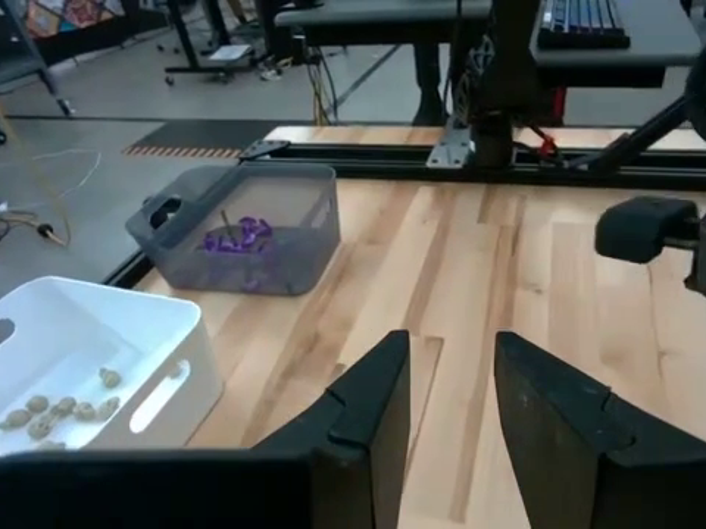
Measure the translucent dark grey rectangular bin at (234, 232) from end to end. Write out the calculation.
Physical size ~ 21.6 cm
Edge pixels: (127, 229), (339, 229)
Size in pixels = 339 - 127 = 212 px
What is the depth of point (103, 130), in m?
3.465
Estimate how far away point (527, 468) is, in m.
0.084
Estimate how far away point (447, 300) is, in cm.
46.2
